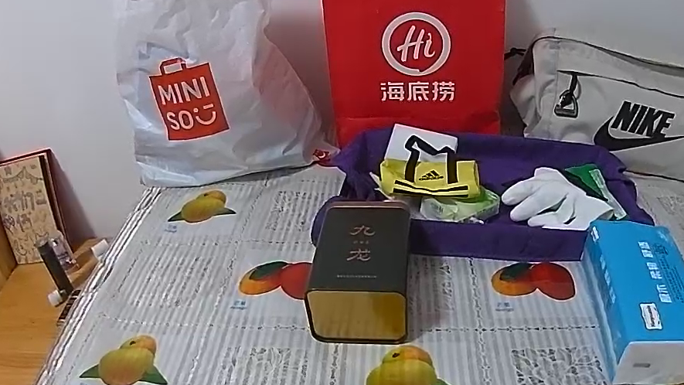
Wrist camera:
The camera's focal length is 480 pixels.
Operator: From the white glove, which vertical direction in the image leads to the grey Nike bag at (630, 108)? Say up or down.
Robot: Up.
Operator: In comparison with the dark tin box at (361, 270), is the grey Nike bag at (630, 108) positioned left or right in the photo?
Robot: Right.
Operator: To end up at the blue tissue pack, does the white glove have to move farther from the camera or closer to it?
Robot: Closer.
